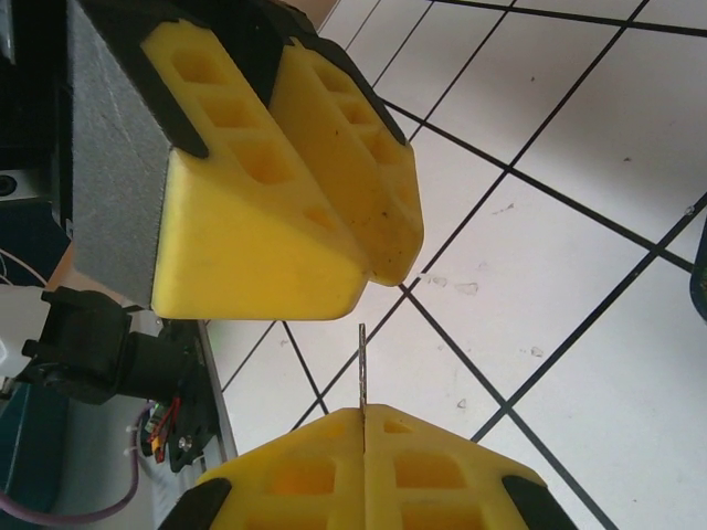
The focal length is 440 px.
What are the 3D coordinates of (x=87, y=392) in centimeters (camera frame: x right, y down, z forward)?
(-23.1, 10.7, 37.7)

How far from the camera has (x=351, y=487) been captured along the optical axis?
0.199ft

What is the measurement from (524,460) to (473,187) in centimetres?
16.3

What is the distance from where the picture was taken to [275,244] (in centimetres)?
7.5

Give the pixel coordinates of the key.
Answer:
(362, 370)

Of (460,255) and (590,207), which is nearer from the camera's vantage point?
(590,207)

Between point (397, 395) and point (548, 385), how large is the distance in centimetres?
9.1

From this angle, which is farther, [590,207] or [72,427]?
[72,427]

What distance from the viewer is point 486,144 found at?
0.938 feet

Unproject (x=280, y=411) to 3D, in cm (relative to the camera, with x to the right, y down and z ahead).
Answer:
(-5.7, 11.0, 33.8)

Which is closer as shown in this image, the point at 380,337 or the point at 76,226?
the point at 76,226

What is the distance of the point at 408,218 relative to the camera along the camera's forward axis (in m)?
0.097

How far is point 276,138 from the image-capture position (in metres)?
0.084

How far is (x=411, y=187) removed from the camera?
105 mm

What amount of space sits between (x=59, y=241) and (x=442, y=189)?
60.8 centimetres

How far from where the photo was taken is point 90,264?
0.312 ft

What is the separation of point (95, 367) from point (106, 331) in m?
0.033

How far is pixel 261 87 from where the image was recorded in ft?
0.374
